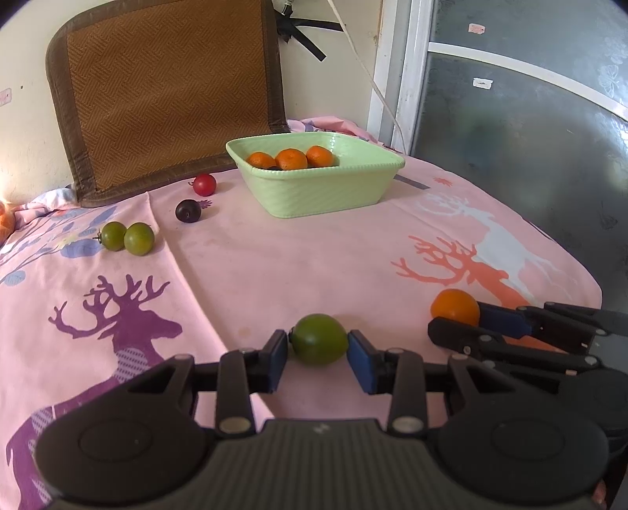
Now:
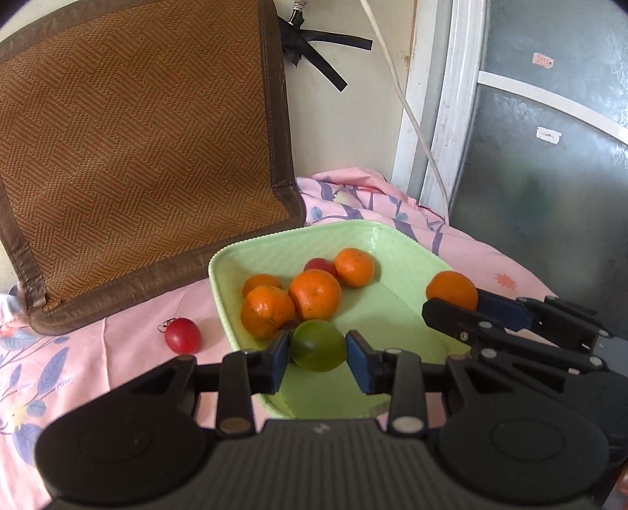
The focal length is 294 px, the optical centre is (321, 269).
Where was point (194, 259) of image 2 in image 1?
[212, 161]
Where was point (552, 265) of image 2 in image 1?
[500, 188]
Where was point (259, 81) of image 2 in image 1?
[261, 51]
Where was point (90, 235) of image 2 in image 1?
[137, 148]
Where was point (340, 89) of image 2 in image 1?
[321, 60]
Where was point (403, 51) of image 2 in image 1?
[372, 32]
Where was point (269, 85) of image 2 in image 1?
[268, 54]
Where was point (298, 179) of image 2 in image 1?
[288, 120]
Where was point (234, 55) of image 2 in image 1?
[245, 34]
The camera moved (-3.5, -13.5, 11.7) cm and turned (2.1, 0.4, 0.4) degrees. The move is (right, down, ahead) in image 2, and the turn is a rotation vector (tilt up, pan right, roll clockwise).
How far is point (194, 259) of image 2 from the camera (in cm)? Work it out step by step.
In image 1: (212, 161)
Lens distortion: too large to triangulate
Estimated depth ≈ 28.1 cm
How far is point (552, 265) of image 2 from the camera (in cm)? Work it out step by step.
In image 1: (500, 188)
Lens distortion: too large to triangulate
Estimated depth ≈ 36.7 cm
